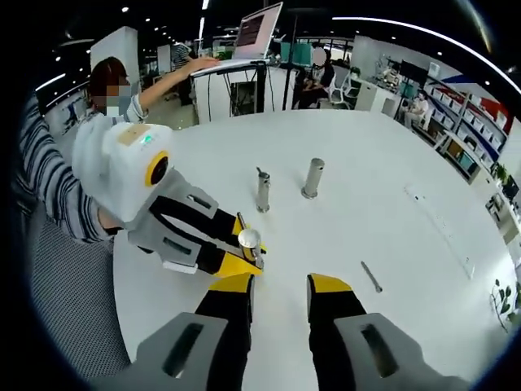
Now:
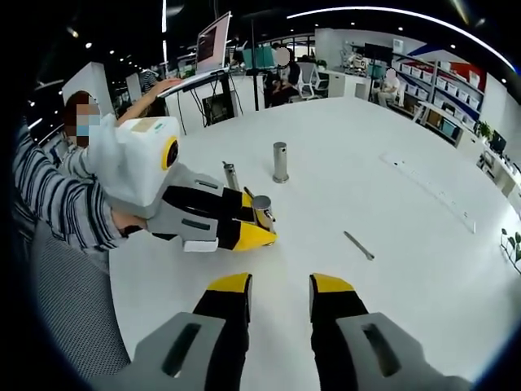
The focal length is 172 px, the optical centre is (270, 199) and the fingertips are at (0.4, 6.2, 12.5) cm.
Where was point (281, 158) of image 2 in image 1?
[315, 176]
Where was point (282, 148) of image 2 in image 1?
[320, 167]
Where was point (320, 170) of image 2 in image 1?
[348, 192]
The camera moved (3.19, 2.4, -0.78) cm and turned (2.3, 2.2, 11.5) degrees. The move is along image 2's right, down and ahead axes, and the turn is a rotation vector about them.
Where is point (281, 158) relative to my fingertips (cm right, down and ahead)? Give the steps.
In image 1: (315, 176)
Lens distortion: small
Without the rotation = (315, 176) rotated by (-2.3, -2.2, -11.5) degrees = (303, 175)
Parallax in x = 303 - 281 = 22 px
Pixels from centre = 303 - 270 = 33 px
Depth = (focal length * move right - pixels from centre * move ahead) / parallax = (172 * 3.19 - 33 * (-0.78)) / 22 = (548.68 - (-25.74)) / 22 = 574.42 / 22 = 26.1 cm
Right of the camera = (x - centre x) * depth / focal length = (281 - 270) * 26.1 / 172 = 1.7 cm
Down from the camera = (y - centre y) * depth / focal length = (158 - 199) * 26.1 / 172 = -6.2 cm
Offset = (right, down, depth) - fingertips = (1.7, -6.2, 26.1) - (0.4, 6.2, 12.5) = (1.3, -12.4, 13.6) cm
Between the fingers? no
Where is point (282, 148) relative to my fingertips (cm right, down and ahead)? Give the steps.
In image 1: (320, 167)
Lens distortion: small
Without the rotation = (320, 167) rotated by (-2.3, -2.2, -11.5) degrees = (306, 166)
Parallax in x = 306 - 282 = 24 px
Pixels from centre = 306 - 270 = 36 px
Depth = (focal length * move right - pixels from centre * move ahead) / parallax = (172 * 3.19 - 36 * (-0.78)) / 24 = (548.68 - (-28.08)) / 24 = 576.76 / 24 = 24.0 cm
Right of the camera ~ 1.8 cm
Down from the camera ~ -7.3 cm
Offset = (right, down, depth) - fingertips = (1.8, -7.3, 24.0) - (0.4, 6.2, 12.5) = (1.4, -13.5, 11.5) cm
Between the fingers? no
